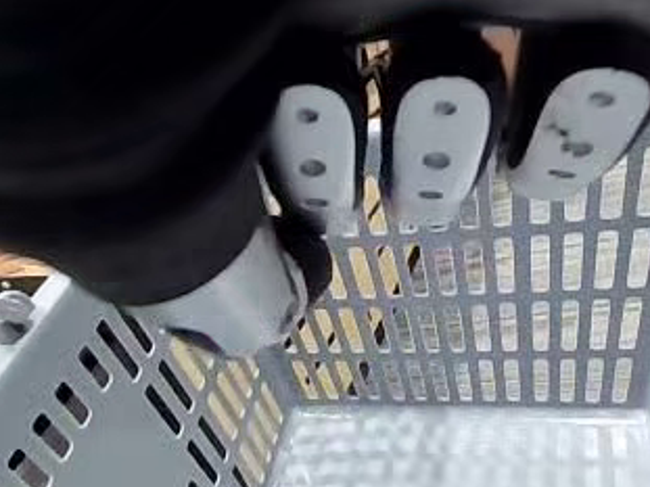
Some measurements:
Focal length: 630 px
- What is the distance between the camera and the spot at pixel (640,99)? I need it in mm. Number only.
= 73
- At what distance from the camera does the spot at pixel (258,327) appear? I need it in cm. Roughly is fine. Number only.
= 10
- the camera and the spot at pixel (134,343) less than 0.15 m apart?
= no
